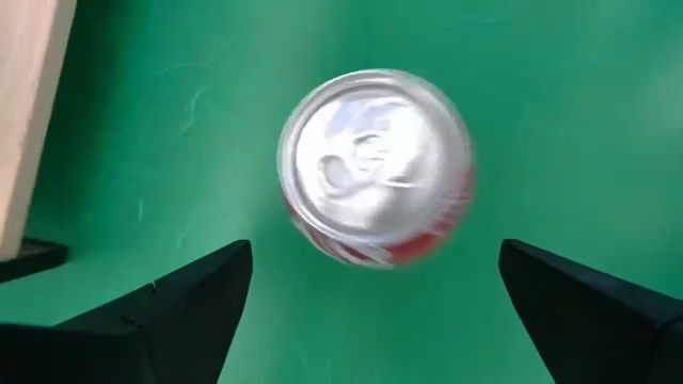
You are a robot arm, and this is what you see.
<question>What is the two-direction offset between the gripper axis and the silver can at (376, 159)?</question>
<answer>right by 1 mm, up by 26 mm</answer>
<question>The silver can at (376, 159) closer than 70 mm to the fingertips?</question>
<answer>yes</answer>
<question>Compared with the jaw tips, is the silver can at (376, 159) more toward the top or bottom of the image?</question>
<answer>top</answer>
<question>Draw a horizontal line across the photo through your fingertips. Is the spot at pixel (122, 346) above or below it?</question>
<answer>below</answer>
